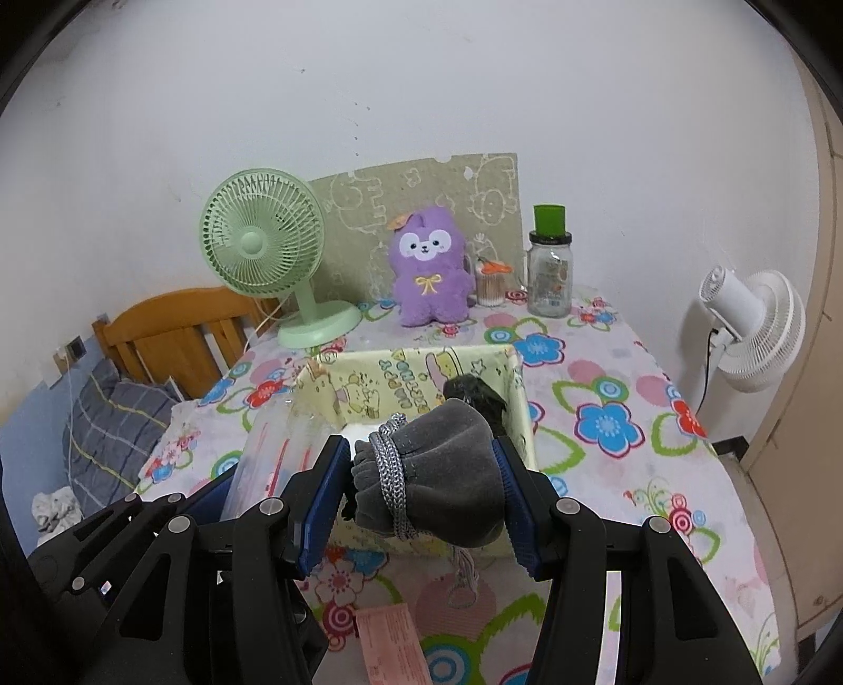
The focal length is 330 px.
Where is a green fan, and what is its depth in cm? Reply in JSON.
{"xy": [262, 229], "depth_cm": 40.4}
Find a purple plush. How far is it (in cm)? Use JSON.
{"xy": [431, 289], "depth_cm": 52.7}
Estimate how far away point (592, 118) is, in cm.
42.5
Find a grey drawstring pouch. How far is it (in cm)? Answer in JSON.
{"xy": [452, 493], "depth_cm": 9.6}
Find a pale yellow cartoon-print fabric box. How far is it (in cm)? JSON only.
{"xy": [346, 386], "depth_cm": 32.2}
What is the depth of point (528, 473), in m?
0.092
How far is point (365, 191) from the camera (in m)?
0.573
